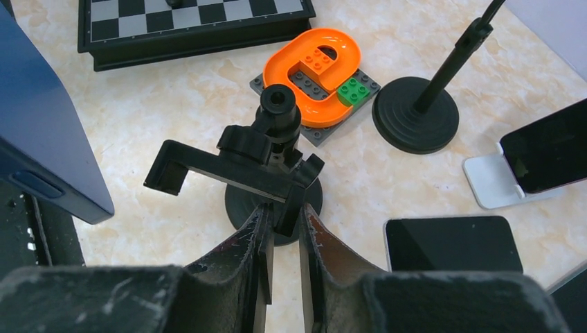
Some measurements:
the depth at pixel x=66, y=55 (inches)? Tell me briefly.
It's about 16.6 inches away.
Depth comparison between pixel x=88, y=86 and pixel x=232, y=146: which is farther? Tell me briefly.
That would be pixel x=88, y=86.
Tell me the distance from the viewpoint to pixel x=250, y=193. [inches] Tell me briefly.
13.2 inches from the camera.
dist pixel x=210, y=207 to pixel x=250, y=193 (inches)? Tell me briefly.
Just about 2.1 inches.
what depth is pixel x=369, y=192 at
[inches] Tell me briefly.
It's 14.3 inches away.
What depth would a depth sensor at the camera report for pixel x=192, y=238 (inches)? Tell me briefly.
Somewhere near 13.2 inches.
